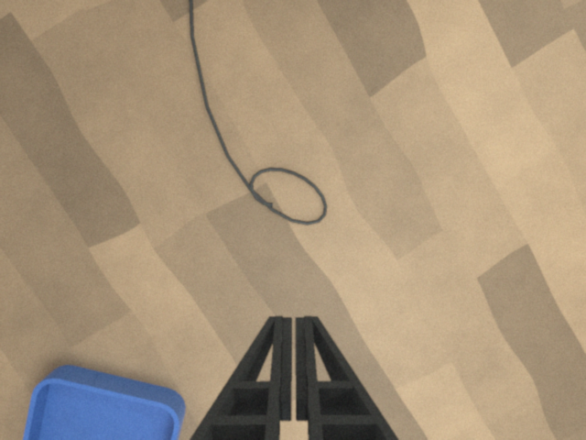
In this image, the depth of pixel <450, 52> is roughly 30.6 cm.
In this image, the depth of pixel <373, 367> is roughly 34.2 cm.
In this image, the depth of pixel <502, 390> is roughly 34.7 cm.
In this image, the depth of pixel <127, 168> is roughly 31.4 cm.
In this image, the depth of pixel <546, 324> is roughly 33.9 cm.
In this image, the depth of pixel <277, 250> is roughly 32.6 cm.
